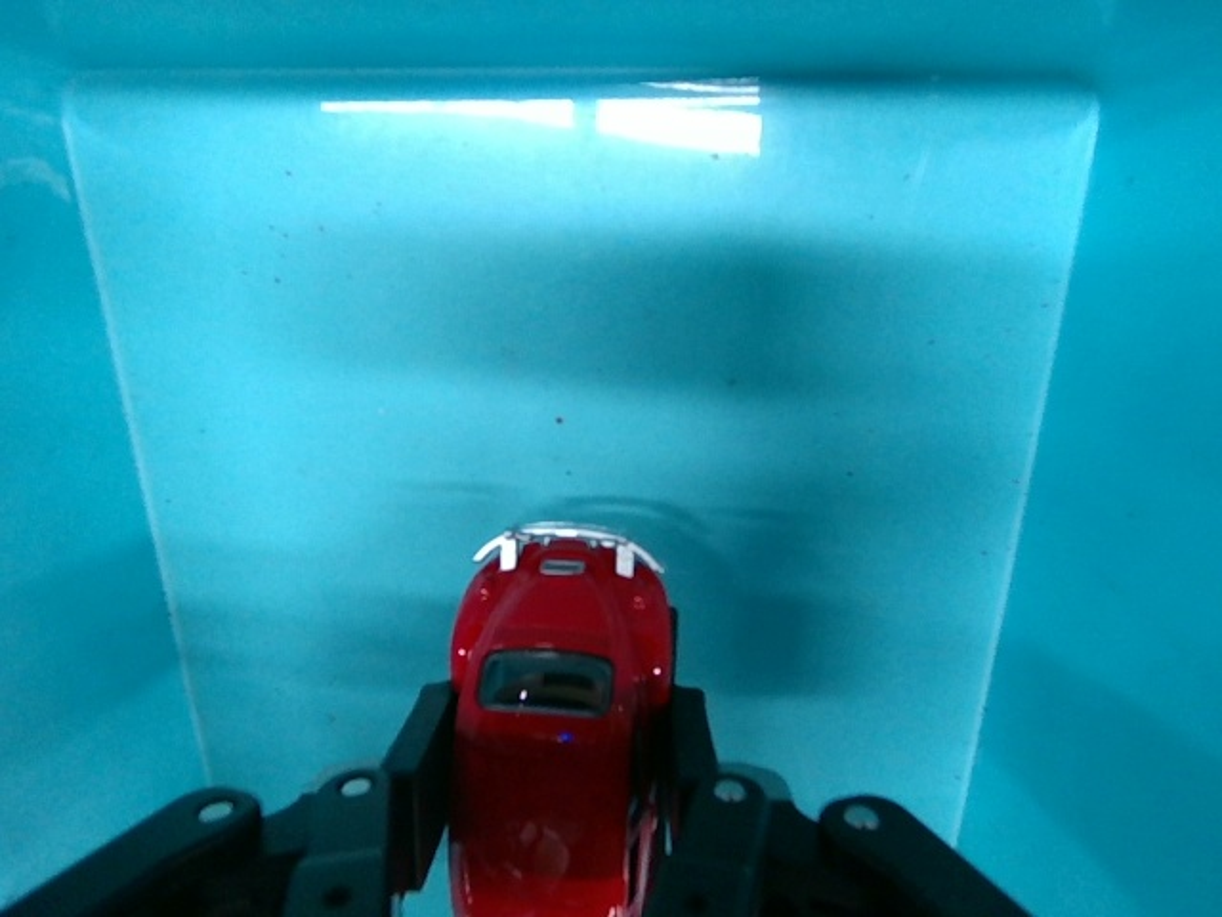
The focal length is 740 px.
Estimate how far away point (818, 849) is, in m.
0.108
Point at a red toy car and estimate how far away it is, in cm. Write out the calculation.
Position in the image: (562, 654)
Edge pixels: (457, 720), (659, 720)
Span in the image = 659 - 457 = 202 px
Actual span ≈ 3.9 cm
Depth = focal length × actual span / span in the image = 740 × 3.9 / 202 = 14.3 cm
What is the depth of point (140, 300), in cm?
16.9
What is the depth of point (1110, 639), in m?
0.151
